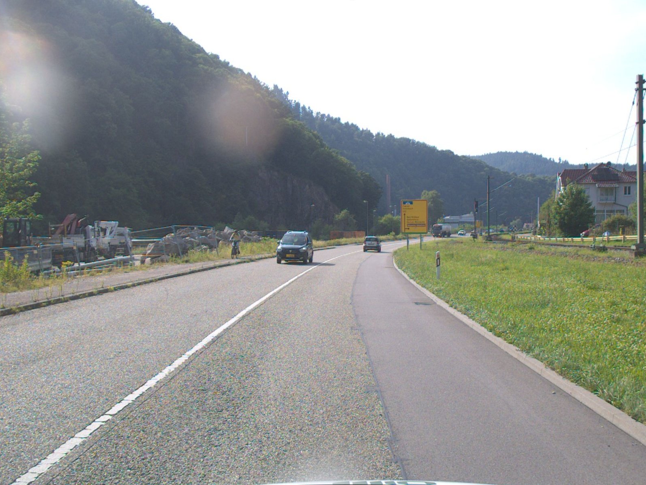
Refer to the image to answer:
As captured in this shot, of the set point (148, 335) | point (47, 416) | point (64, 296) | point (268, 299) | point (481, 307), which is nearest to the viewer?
point (47, 416)

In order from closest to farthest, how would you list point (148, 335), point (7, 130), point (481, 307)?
point (148, 335), point (481, 307), point (7, 130)

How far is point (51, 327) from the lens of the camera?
36.5 feet

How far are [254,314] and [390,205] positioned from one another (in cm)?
4799

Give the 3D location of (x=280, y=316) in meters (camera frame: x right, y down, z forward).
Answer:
(-0.85, 1.43, 13.20)

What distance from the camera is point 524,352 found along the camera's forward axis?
28.3ft

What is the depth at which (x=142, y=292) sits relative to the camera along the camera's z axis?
58.9 feet

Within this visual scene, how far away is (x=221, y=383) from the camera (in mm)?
7149

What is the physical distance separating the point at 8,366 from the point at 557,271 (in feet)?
58.5

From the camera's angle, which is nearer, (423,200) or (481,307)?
(481,307)

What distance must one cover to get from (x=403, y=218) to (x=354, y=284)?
3862cm

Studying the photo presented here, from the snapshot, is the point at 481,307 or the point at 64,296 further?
the point at 64,296

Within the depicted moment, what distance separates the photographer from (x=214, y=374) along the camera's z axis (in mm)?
7602

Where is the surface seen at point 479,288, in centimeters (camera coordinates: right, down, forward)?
(408, 114, 1685)

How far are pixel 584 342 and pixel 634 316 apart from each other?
2.86 m

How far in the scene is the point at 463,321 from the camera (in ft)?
41.2

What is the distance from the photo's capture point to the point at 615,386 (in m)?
6.27

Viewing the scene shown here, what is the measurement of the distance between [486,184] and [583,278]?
61.9 metres

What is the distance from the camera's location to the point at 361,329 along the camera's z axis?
11.5 meters

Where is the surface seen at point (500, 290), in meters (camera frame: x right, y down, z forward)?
(4.23, 1.09, 15.36)

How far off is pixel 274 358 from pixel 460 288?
378 inches

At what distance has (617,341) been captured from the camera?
834 cm

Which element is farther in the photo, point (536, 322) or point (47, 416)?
point (536, 322)
